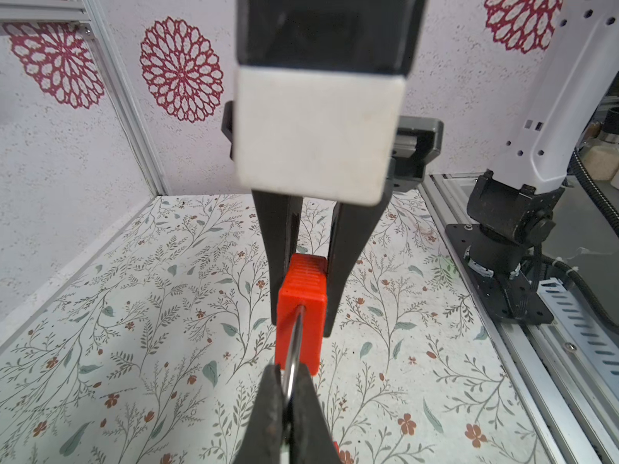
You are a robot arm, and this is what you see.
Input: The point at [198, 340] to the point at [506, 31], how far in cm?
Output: 76.0
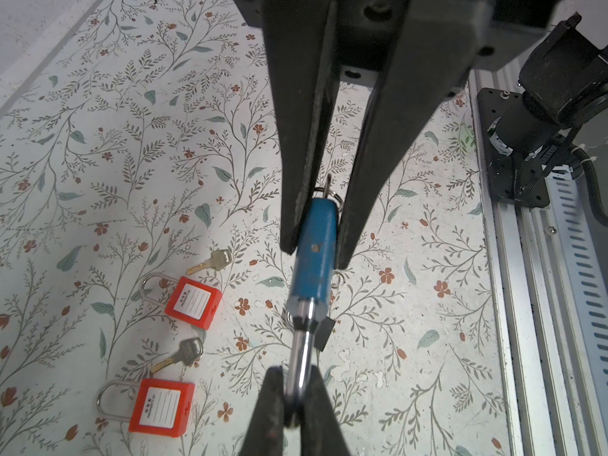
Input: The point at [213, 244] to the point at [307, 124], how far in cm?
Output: 26.9
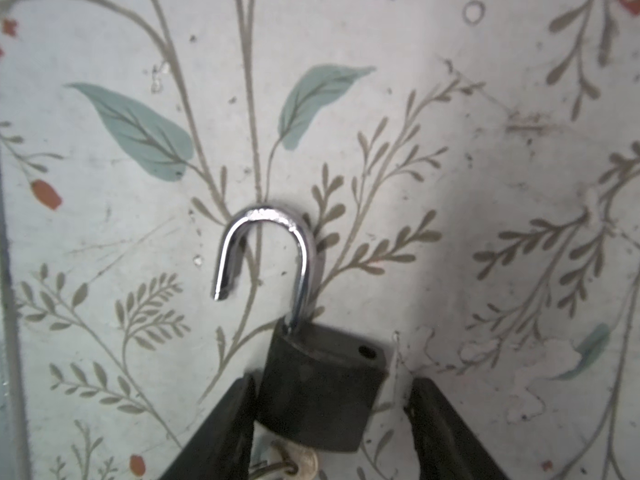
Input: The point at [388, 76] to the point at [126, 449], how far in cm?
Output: 13.8
